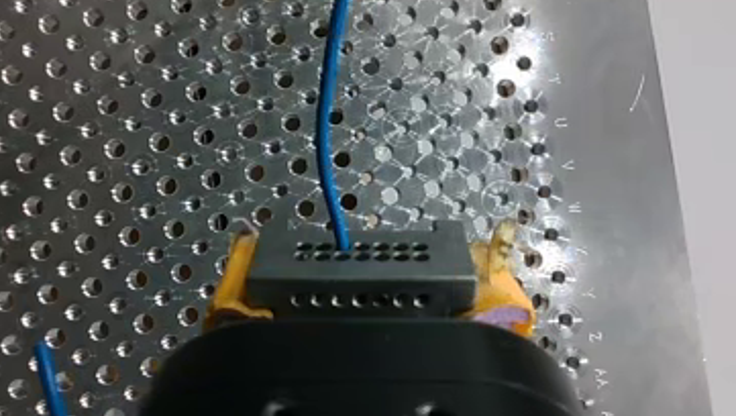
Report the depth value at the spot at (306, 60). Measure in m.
Looks like 0.28 m.
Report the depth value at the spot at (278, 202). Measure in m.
Looks like 0.28 m.
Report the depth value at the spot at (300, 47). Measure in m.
Looks like 0.28 m.
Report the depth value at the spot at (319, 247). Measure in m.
Looks like 0.12 m.
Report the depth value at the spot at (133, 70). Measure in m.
Looks like 0.28 m.
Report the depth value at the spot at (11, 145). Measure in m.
Looks like 0.27 m.
